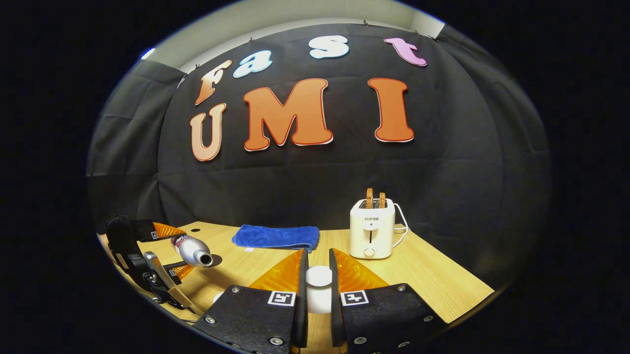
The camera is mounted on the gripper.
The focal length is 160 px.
From where the picture was taken, the point at x=387, y=168 is about 19.3 in away.
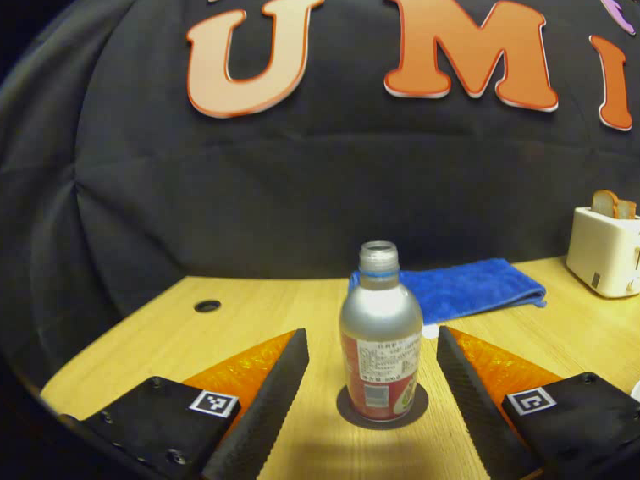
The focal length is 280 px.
From where the picture was taken, the point at x=445, y=38 is about 13.4 in away.
